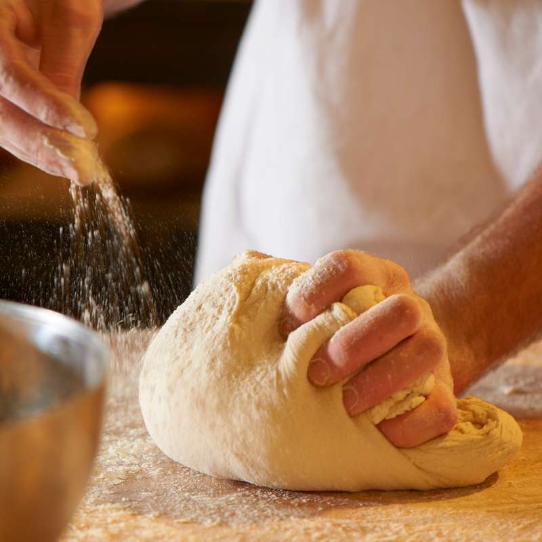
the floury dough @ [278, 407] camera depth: 0.62 metres
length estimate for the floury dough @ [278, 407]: 0.18 metres
